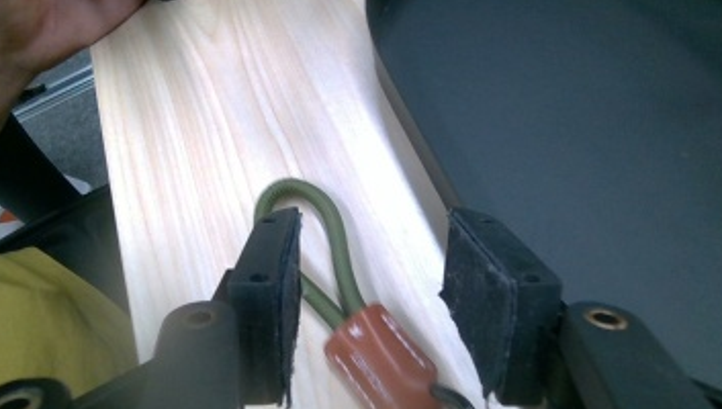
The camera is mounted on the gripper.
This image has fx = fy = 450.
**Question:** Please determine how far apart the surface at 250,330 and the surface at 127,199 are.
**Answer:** 0.155 metres

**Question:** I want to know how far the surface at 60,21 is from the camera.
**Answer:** 0.232 metres

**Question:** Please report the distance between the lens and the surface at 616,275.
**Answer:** 0.155 metres

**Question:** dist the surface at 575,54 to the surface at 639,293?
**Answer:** 0.105 metres

